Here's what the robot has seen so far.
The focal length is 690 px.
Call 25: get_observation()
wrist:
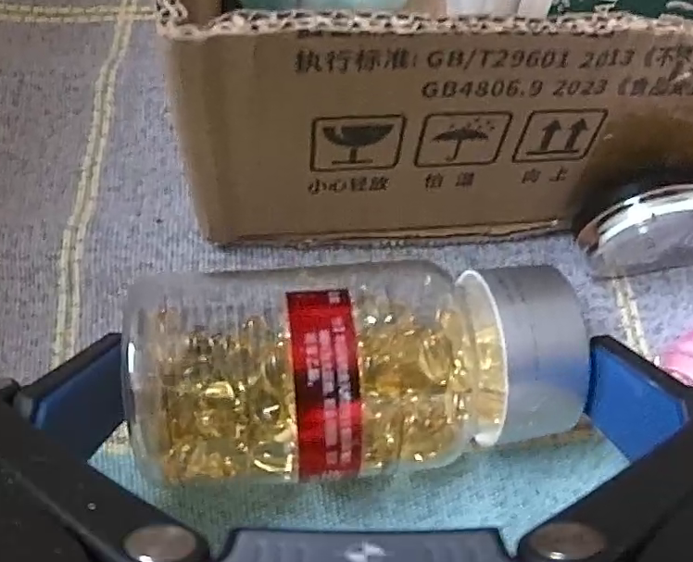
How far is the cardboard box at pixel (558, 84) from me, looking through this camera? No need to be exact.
About 5 inches
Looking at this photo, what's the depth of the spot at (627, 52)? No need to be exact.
About 5 inches
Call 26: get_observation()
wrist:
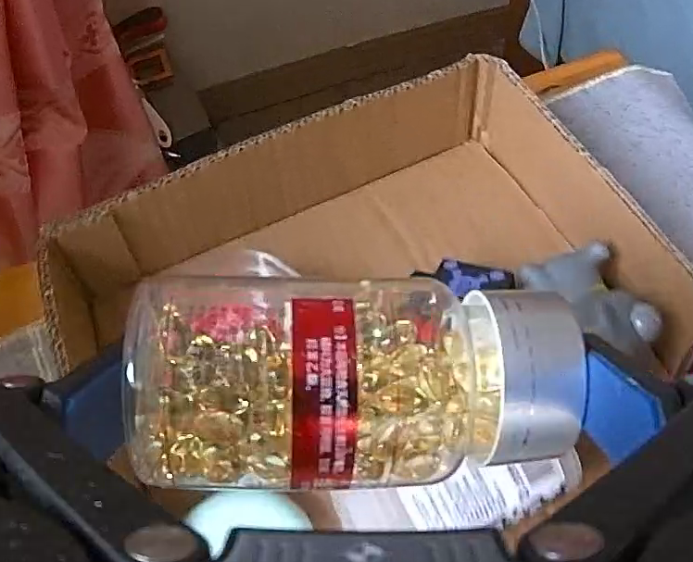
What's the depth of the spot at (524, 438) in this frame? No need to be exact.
About 5 inches
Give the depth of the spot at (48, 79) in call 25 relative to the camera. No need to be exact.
About 8 inches
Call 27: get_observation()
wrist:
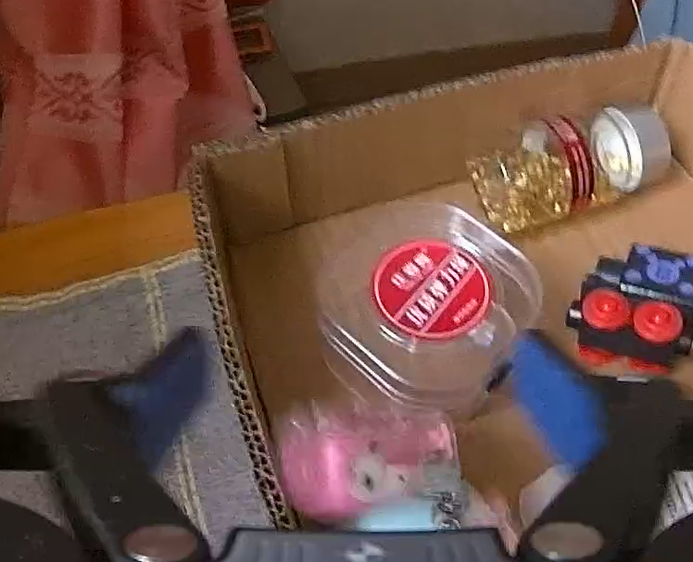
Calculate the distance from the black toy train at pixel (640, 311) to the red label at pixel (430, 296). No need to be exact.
About 3 inches
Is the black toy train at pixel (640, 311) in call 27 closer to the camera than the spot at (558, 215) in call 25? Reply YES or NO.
NO
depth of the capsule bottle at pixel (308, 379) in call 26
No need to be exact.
About 5 inches
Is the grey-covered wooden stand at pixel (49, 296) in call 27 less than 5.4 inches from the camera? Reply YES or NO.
NO
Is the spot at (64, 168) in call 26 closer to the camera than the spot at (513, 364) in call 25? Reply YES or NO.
NO
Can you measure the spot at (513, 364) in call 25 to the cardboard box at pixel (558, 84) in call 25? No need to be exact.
About 2 inches
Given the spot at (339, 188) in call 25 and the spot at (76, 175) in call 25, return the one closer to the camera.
The spot at (339, 188) in call 25
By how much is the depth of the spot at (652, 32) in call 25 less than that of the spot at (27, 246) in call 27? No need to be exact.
8 inches
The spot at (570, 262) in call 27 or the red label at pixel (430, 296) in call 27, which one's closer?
The red label at pixel (430, 296) in call 27
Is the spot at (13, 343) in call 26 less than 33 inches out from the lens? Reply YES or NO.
YES
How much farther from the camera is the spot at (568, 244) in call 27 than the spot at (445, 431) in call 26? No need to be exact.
7 inches
